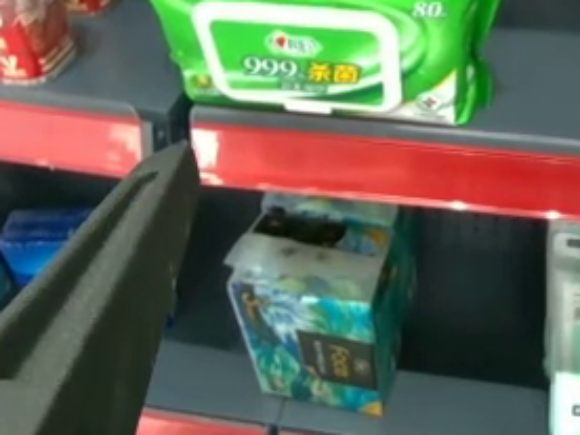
Taking depth into account, the point at x=467, y=246 and the point at x=280, y=391 are 0.296 m apart.
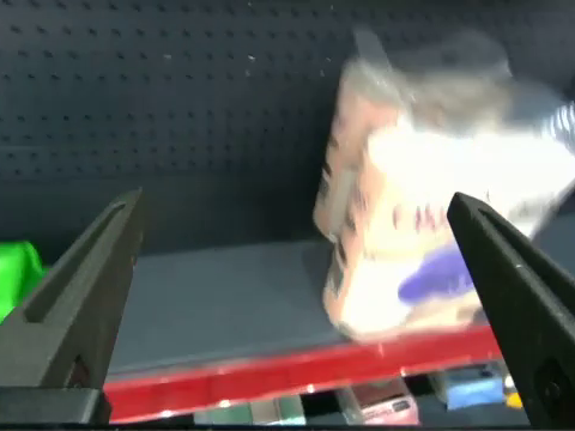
Taking depth into account, the point at x=336, y=322 and the point at x=1, y=29 are 0.432 m apart.
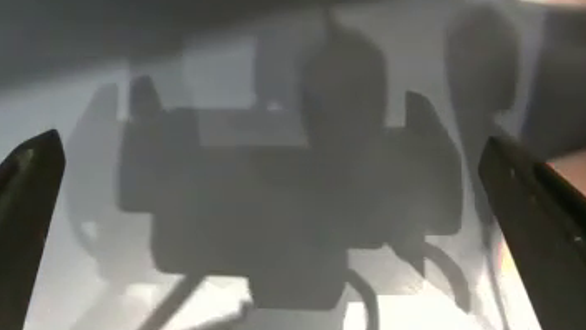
Taking depth into account, the point at x=392, y=105 and the point at x=200, y=148 are 0.068 m apart.
